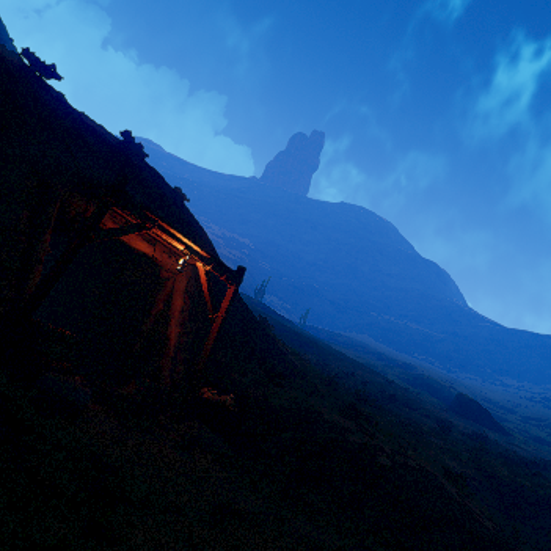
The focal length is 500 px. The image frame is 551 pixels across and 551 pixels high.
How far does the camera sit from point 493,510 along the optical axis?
1964cm

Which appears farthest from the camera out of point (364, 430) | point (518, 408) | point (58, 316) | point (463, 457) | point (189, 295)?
point (518, 408)

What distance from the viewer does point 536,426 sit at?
2548 inches

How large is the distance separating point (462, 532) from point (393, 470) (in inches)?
90.0

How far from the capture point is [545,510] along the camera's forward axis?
21594 millimetres

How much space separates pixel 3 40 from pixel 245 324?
42.3 meters

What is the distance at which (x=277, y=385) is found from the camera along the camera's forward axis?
17028mm

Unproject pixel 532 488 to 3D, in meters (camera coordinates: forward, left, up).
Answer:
(22.95, -12.10, -10.03)

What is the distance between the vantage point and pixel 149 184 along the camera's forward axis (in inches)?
722

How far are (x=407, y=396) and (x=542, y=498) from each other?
74.8 ft

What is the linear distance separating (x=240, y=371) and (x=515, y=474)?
629 inches

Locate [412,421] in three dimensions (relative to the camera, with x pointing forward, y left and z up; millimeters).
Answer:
(30376, -8407, -8966)

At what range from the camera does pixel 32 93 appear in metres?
14.6

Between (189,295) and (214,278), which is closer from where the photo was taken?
(189,295)

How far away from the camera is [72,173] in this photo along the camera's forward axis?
44.2ft

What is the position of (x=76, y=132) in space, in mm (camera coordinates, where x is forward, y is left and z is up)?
(16159, 6237, 4484)

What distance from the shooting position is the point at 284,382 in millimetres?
18732

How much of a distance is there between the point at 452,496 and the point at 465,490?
2.92 m

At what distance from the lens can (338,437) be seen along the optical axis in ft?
47.3

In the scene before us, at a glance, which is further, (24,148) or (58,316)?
(58,316)

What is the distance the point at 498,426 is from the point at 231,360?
153 ft

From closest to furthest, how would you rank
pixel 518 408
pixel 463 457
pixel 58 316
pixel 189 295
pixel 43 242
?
1. pixel 43 242
2. pixel 189 295
3. pixel 58 316
4. pixel 463 457
5. pixel 518 408
